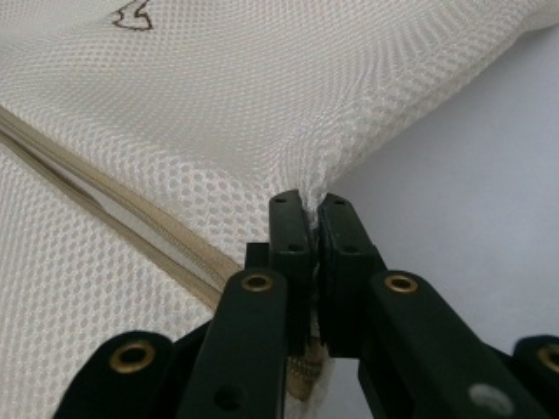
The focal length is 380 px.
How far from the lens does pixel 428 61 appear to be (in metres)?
0.137

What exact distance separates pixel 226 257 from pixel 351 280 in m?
0.038

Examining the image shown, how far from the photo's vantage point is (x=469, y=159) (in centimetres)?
17.0

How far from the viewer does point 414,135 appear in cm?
18.1

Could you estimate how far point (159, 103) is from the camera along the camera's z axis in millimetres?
174

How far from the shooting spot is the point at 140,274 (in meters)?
0.110

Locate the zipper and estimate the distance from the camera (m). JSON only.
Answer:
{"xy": [81, 185], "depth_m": 0.144}

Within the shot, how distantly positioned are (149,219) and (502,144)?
0.505ft

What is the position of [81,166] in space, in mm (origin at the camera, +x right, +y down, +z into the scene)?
(-75, -16, 142)

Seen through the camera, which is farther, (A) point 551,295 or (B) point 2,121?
(B) point 2,121

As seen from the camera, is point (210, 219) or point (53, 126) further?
point (53, 126)

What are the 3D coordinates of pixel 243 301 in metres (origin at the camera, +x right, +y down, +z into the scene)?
(-0.006, 0.016, 0.065)

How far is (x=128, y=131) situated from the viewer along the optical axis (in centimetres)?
15.2

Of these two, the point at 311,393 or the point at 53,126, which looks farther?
the point at 53,126

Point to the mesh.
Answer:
[254, 105]

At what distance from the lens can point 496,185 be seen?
0.528 feet

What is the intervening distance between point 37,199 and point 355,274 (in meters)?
0.130

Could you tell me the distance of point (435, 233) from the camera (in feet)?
0.506
